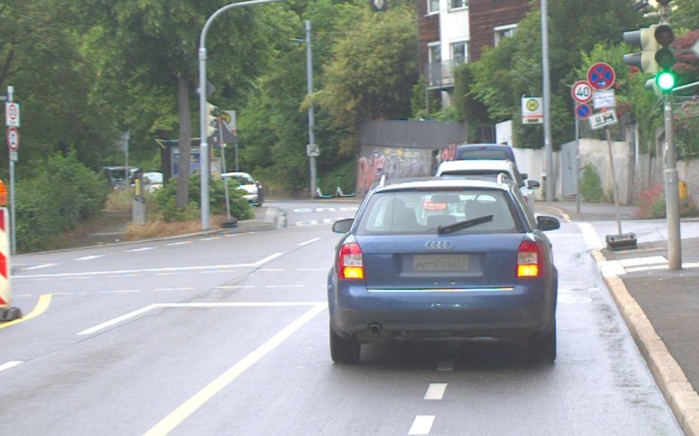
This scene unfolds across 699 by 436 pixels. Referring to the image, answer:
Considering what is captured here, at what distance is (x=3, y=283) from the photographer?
27335 millimetres

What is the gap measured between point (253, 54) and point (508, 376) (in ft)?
147

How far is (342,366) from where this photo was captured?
59.1 ft

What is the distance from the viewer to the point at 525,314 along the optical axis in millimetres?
16283

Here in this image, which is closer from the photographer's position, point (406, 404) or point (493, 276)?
point (406, 404)

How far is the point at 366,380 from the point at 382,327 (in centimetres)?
45

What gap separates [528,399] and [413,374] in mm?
1775

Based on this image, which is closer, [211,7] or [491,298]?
[491,298]

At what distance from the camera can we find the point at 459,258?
53.3 feet

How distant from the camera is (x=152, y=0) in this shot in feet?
192

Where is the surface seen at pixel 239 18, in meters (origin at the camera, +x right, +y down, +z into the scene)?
(-2.89, -5.22, 59.99)

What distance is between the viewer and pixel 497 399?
15.3 meters

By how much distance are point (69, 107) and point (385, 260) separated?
160 ft

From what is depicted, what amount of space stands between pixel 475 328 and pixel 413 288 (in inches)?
20.7

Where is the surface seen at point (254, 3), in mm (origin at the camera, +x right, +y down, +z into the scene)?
(-2371, -5347, 57318)

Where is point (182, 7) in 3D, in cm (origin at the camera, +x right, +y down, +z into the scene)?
(-435, -548, 5982)

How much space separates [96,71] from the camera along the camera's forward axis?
6080 centimetres

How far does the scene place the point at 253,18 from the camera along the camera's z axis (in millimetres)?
60143

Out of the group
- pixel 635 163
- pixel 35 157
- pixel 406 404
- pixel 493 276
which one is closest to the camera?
pixel 406 404

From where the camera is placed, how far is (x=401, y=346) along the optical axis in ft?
54.3

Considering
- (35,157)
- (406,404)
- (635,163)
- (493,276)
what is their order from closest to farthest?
(406,404) < (493,276) < (35,157) < (635,163)

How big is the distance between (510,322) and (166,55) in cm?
4677

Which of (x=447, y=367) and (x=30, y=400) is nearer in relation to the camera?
(x=30, y=400)
